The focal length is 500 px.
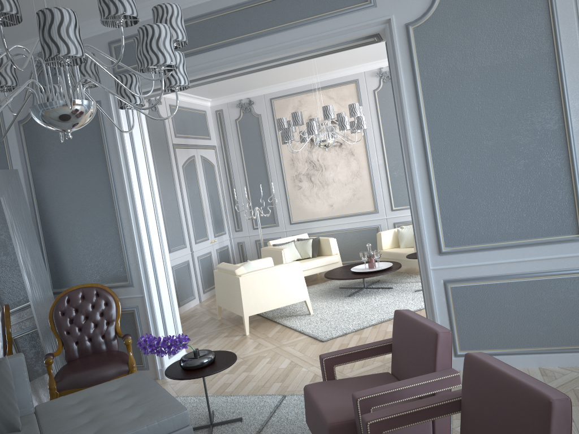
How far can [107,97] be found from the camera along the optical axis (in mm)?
3782

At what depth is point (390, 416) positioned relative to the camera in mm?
1773

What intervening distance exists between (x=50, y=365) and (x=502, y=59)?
3.41m

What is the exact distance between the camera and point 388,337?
13.1 ft

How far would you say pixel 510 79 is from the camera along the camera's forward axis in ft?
9.56

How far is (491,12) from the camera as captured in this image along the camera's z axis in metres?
2.91

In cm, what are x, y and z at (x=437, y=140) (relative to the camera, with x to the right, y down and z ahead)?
(91, -41, 307)

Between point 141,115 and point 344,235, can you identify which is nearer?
point 141,115

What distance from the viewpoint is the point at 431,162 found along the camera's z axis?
3092 mm

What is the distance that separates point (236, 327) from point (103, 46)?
2843mm

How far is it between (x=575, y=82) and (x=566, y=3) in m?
0.44

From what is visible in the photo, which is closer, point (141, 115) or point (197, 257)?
point (141, 115)

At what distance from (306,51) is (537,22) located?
1385mm

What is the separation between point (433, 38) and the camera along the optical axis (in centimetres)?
302

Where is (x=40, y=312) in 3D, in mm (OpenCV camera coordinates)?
(-1912, 799, 3849)

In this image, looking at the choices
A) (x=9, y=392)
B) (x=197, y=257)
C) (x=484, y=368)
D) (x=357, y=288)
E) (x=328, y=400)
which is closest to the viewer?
(x=484, y=368)

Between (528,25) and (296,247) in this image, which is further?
(296,247)

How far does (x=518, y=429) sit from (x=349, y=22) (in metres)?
2.50

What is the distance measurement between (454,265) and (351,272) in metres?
2.59

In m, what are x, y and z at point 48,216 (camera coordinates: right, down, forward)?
(-1.96, 0.07, 4.07)

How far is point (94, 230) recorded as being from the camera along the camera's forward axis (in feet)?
12.9

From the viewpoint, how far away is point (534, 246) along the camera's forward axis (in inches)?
117

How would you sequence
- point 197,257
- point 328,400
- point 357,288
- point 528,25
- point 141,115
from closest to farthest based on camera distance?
point 328,400
point 528,25
point 141,115
point 357,288
point 197,257
